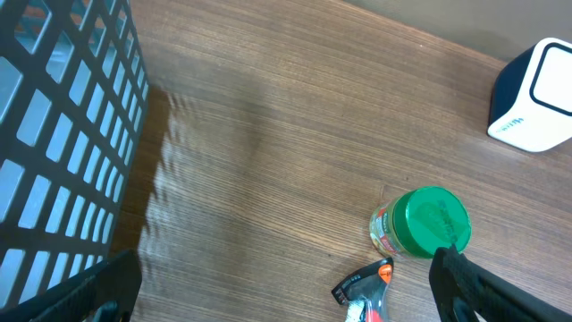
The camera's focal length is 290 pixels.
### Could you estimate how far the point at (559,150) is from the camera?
~0.425 m

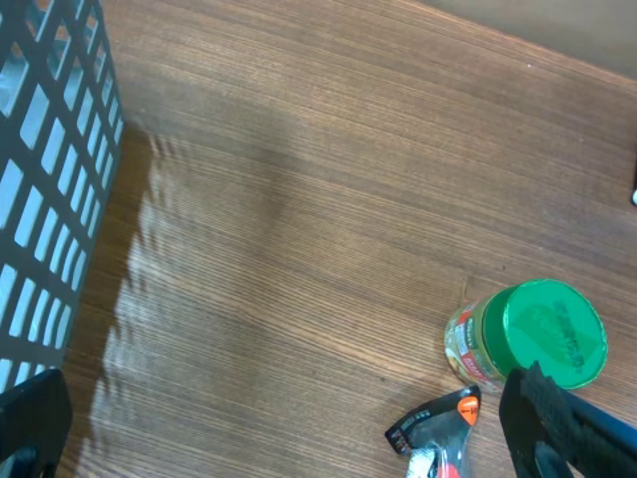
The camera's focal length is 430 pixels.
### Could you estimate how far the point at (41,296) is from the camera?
~0.213 m

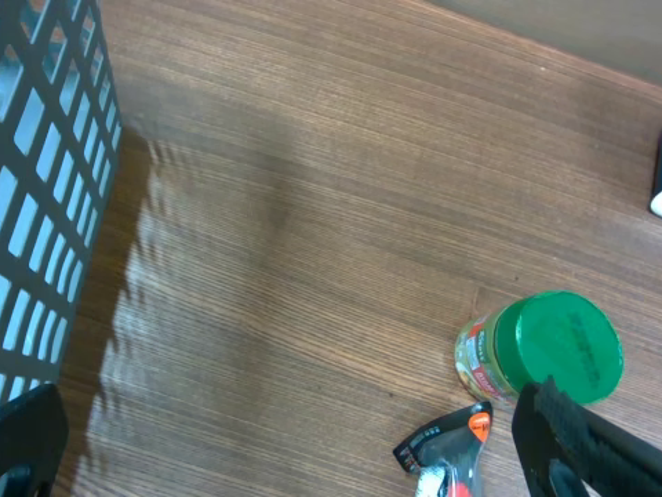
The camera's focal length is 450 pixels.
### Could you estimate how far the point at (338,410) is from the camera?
~0.315 m

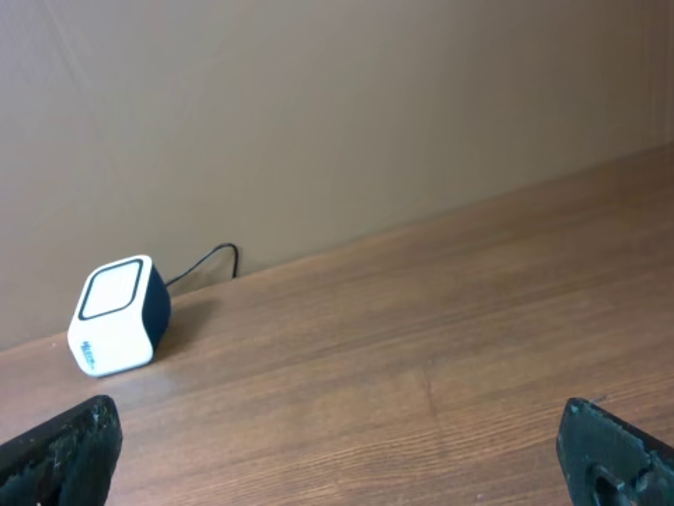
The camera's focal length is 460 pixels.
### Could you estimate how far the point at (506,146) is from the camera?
~0.605 m

